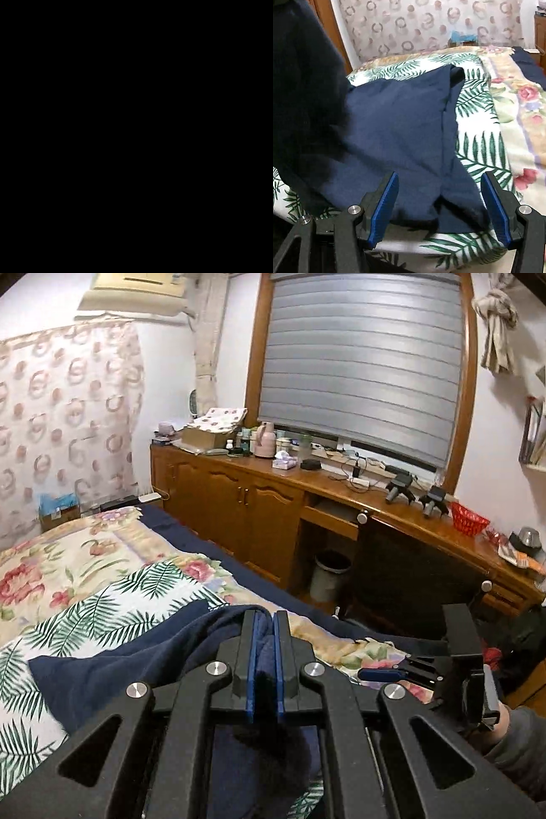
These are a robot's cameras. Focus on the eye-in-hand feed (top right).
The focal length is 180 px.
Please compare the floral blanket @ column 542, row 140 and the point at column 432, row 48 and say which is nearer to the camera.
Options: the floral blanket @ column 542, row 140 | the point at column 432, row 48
the floral blanket @ column 542, row 140
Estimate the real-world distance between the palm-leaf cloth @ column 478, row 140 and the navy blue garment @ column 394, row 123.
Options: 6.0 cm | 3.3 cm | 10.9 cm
10.9 cm
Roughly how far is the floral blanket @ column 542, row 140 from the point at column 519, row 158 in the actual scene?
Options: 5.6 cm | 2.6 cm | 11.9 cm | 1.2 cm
11.9 cm
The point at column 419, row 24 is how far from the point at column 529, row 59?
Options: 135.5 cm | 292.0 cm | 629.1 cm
135.5 cm
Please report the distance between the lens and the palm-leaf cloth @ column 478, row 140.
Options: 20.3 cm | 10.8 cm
20.3 cm
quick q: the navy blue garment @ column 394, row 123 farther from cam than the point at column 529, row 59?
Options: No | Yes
No
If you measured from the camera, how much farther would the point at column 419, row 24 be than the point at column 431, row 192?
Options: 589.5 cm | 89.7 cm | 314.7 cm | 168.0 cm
168.0 cm
